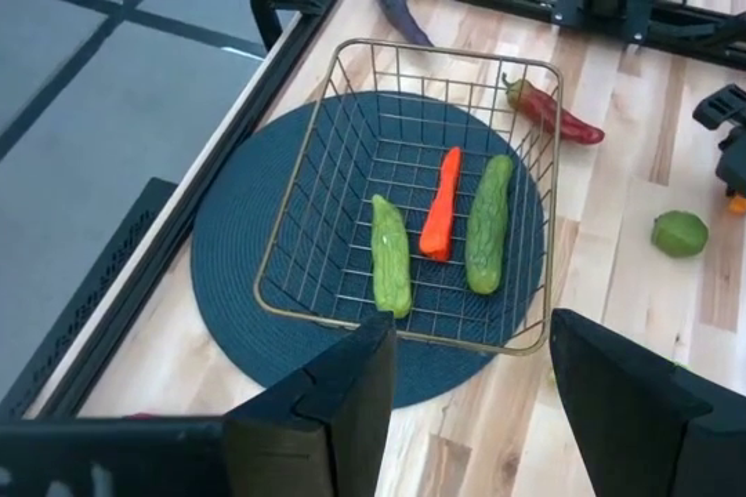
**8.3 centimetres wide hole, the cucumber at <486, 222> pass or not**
yes

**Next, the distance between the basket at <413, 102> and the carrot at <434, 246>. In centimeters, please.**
The direct distance between the basket at <413, 102> and the carrot at <434, 246> works out to 21.6 centimetres.

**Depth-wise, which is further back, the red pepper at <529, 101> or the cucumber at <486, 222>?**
In terms of distance to the camera, between the red pepper at <529, 101> and the cucumber at <486, 222> the larger belongs to the red pepper.

